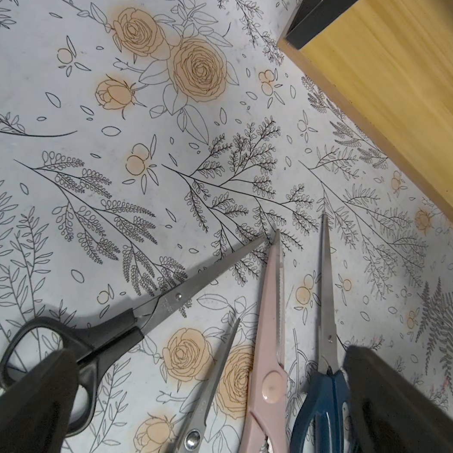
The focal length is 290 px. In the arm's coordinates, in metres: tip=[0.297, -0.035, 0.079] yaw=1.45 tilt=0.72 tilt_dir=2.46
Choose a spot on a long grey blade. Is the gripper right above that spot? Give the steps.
Long grey blade: at (161, 306)
Going straight down, the gripper lands at: (152, 312)
Gap right in the image: about 0.005 m
Gap up in the image: about 0.003 m
Image right, in the arm's axes = (cos(yaw), sin(yaw)) = (cos(1.45), sin(1.45)) = (0.121, 0.993)
Image up, in the arm's axes = (-sin(yaw), cos(yaw)) = (-0.993, 0.121)
Move = gap right * image right + gap up * image up = 0.005 * (0.121, 0.993) + 0.003 * (-0.993, 0.121) = (-0.002, 0.005) m
Target = tip + move = (0.297, -0.035) + (-0.002, 0.005) = (0.295, -0.030) m
Distance to move = sqrt((-0.002)^2 + 0.005^2) = 0.005 m
Lined up (within 0.02 m)? 0.005 < 0.02, so yes
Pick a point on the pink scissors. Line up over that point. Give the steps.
Pink scissors: at (267, 378)
Going straight down, the gripper lands at: (152, 312)
Gap right in the image: about 0.070 m
Gap up in the image: about -0.043 m
Image right, in the arm's axes = (cos(yaw), sin(yaw)) = (cos(1.45), sin(1.45)) = (0.121, 0.993)
Image up, in the arm's axes = (-sin(yaw), cos(yaw)) = (-0.993, 0.121)
Move = gap right * image right + gap up * image up = 0.070 * (0.121, 0.993) + (-0.043) * (-0.993, 0.121) = (0.051, 0.064) m
Target = tip + move = (0.297, -0.035) + (0.051, 0.064) = (0.348, 0.029) m
Distance to move = sqrt(0.051^2 + 0.064^2) = 0.082 m
Lined up to begin with (within 0.02 m)? 0.082 >= 0.02, so no
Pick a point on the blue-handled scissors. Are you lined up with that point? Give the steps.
Blue-handled scissors: at (322, 410)
Going straight down, the gripper lands at: (152, 312)
Gap right in the image: about 0.109 m
Gap up in the image: about -0.066 m
Image right, in the arm's axes = (cos(yaw), sin(yaw)) = (cos(1.45), sin(1.45)) = (0.121, 0.993)
Image up, in the arm's axes = (-sin(yaw), cos(yaw)) = (-0.993, 0.121)
Move = gap right * image right + gap up * image up = 0.109 * (0.121, 0.993) + (-0.066) * (-0.993, 0.121) = (0.079, 0.100) m
Target = tip + move = (0.297, -0.035) + (0.079, 0.100) = (0.376, 0.065) m
Distance to move = sqrt(0.079^2 + 0.100^2) = 0.127 m
Lined up (within 0.02 m)? 0.127 >= 0.02, so no
